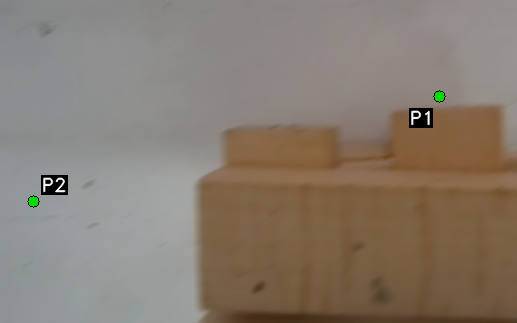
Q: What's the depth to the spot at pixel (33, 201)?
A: The depth is 190mm.
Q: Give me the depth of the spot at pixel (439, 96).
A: Around 144mm.
